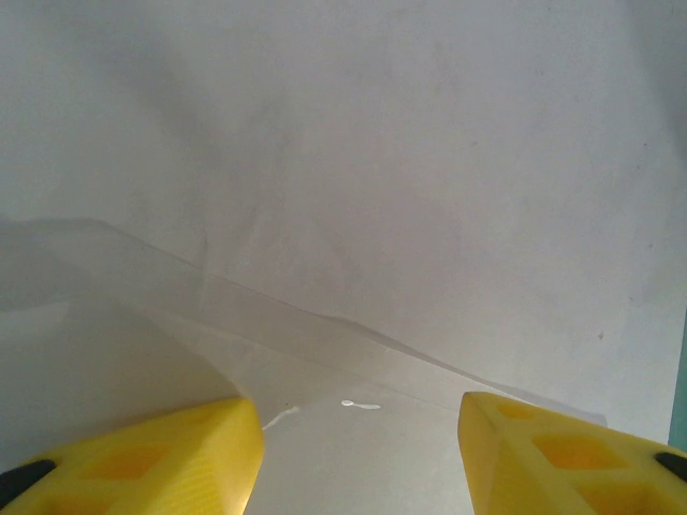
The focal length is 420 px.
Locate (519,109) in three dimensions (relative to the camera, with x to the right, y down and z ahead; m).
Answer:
(0.044, -0.037, 0.105)

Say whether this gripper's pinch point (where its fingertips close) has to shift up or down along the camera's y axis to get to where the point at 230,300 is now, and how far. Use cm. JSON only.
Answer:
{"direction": "up", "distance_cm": 2.6}

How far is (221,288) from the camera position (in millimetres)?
80

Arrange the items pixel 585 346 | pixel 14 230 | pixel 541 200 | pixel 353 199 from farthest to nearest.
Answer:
pixel 585 346 > pixel 541 200 > pixel 353 199 > pixel 14 230

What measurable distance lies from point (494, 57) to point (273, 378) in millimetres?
89

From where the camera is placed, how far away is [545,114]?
0.359ft

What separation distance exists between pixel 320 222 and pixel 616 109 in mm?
98

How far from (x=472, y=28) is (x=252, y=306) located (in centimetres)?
7.9

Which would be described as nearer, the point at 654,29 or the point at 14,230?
the point at 14,230

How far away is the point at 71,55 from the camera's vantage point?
0.210 ft

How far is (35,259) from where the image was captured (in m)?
0.066

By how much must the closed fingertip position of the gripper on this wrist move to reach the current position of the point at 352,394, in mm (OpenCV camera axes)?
(0, -3, 4)

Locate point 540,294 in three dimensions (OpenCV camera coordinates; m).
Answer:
(0.056, 0.011, 0.121)

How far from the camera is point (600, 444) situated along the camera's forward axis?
0.068m

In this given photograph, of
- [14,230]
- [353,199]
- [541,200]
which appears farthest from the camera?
[541,200]

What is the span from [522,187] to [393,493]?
0.283 ft

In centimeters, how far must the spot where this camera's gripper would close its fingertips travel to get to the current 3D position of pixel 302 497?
2.3

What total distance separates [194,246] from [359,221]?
0.111 ft

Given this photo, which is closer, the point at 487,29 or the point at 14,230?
the point at 14,230

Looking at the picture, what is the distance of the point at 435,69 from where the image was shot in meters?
0.093

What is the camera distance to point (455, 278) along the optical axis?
0.345 feet

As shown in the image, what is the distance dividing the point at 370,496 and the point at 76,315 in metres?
0.080

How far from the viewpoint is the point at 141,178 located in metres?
0.071

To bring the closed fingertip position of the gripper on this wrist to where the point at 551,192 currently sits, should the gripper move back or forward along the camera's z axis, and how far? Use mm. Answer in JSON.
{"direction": "forward", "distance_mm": 22}

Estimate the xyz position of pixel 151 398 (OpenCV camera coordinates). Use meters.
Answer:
(-0.036, 0.026, 0.078)

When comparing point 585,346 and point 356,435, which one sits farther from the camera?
point 585,346

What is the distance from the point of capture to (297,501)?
95 millimetres
